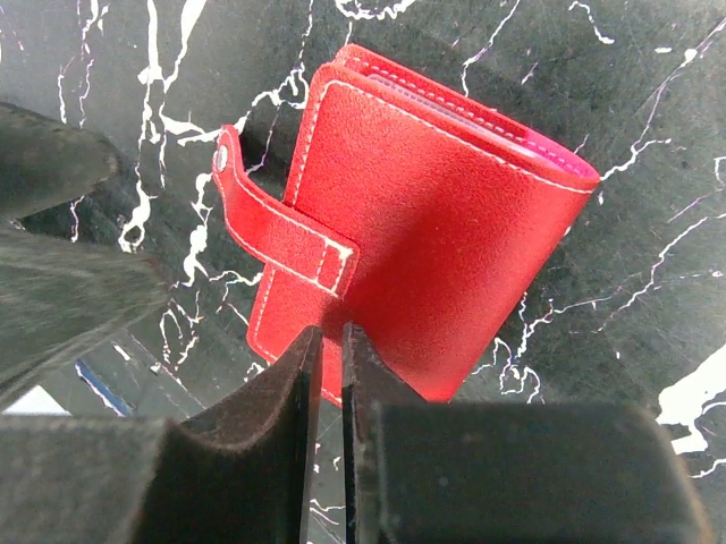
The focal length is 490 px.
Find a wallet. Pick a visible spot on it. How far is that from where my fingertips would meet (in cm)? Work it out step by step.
Where the fingertips would meet: at (329, 335), depth ≈ 14.9 cm
Wallet: at (403, 243), depth ≈ 13.1 cm
Forward = object depth - fingertip depth = 13.1 - 14.9 = -1.8 cm
Right of the fingertips ≈ 2.0 cm
Down from the fingertips ≈ -2.7 cm
Total distance = √(forward² + right² + down²) = √((-1.8)² + 2.0² + (-2.7)²) = 3.8 cm
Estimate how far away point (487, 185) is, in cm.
11.6
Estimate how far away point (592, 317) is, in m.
0.141
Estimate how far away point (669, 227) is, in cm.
12.2
